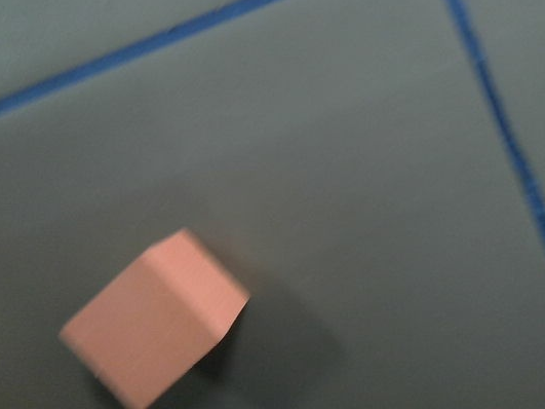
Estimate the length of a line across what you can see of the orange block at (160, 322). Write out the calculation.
Physical size ~ 5.8 cm
Edge pixels: (118, 276), (196, 361)
Size in the image = sqrt((196 - 118)**2 + (361 - 276)**2) = 115 px
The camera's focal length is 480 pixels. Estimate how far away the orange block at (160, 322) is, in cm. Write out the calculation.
Distance from the camera = focal length * physical size / size in the image = 480 * 5.8 / 115 = 24.2 cm
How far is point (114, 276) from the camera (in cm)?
30.2
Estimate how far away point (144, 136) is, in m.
0.30
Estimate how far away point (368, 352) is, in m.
0.29
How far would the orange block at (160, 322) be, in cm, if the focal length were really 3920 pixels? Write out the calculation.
Distance from the camera = focal length * physical size / size in the image = 3920 * 5.8 / 115 = 197.7 cm
